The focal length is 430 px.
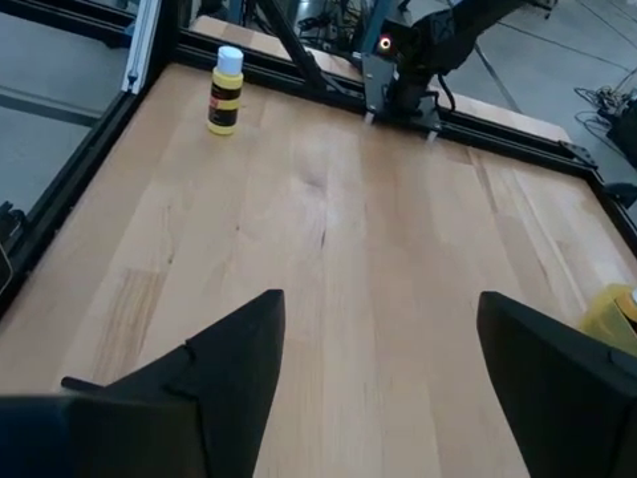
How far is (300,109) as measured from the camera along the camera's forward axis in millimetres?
630

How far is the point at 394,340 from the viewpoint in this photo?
15.52 inches

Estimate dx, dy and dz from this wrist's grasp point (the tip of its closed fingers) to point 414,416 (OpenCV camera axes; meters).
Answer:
(0.061, 0.127, 0.240)

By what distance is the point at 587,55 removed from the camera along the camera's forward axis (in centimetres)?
474.5

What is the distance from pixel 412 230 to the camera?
51.1 cm

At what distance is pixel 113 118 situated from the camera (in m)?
0.50

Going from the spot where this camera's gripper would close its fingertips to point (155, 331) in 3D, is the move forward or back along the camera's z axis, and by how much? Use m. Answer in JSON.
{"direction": "forward", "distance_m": 0.234}

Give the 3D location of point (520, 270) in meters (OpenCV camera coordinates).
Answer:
(0.249, 0.038, 0.515)

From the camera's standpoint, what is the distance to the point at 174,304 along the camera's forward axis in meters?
0.36

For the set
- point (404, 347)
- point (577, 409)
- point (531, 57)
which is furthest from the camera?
point (531, 57)

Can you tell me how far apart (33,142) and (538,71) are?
4.08 meters

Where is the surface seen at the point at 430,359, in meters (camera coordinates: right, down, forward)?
(0.103, 0.110, 0.391)

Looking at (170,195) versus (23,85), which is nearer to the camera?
(170,195)

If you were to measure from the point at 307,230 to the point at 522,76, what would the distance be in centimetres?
395.9

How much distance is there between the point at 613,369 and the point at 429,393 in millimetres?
326

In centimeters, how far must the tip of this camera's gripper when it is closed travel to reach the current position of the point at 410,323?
32.1

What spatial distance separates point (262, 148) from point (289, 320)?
25.0cm

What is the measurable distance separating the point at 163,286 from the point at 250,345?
0.32 metres

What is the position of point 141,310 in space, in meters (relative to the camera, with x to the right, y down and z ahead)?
(-0.140, 0.056, 0.351)

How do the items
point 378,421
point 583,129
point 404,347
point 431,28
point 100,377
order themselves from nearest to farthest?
point 100,377
point 378,421
point 404,347
point 431,28
point 583,129

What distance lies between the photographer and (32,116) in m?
1.61

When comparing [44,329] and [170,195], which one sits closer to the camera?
[44,329]

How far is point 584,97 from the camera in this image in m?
3.74

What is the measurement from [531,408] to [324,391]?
28.0 cm

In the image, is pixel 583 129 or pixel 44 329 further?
pixel 583 129

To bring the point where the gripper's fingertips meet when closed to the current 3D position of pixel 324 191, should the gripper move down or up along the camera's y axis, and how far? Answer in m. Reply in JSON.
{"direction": "up", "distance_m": 0.074}

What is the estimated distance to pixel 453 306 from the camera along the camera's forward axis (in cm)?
44.4
